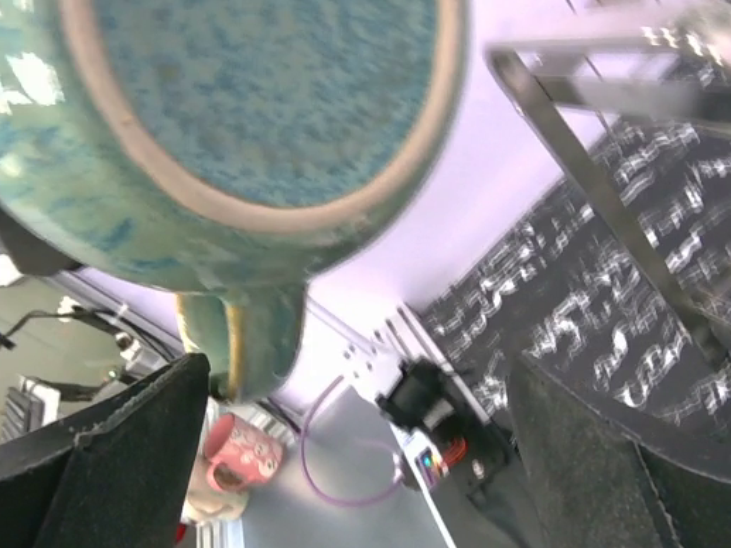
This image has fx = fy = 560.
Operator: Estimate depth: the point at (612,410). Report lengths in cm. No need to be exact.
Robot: 10 centimeters
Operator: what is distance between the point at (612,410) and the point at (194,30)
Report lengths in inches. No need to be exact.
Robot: 4 inches
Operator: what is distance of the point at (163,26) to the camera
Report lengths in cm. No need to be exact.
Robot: 8 centimeters
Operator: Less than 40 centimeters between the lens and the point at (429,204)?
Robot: no
